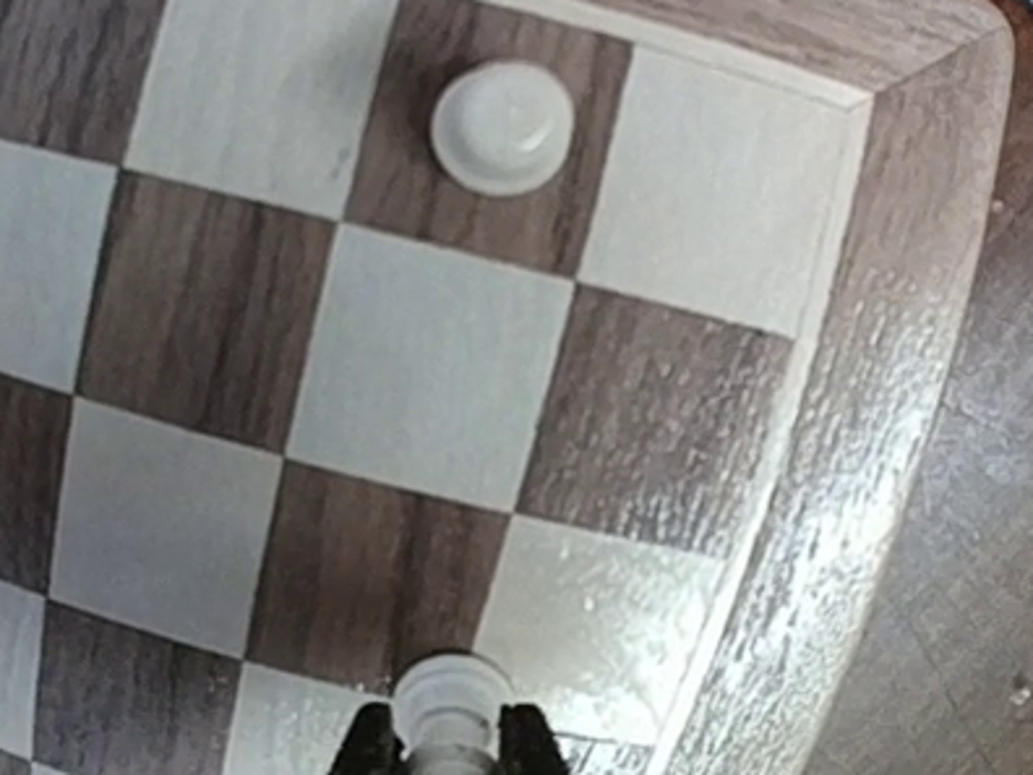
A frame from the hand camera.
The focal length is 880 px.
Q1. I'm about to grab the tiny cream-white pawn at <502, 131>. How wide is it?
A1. I'd say 16mm.

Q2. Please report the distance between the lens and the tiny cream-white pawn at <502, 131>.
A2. I'd estimate 98mm.

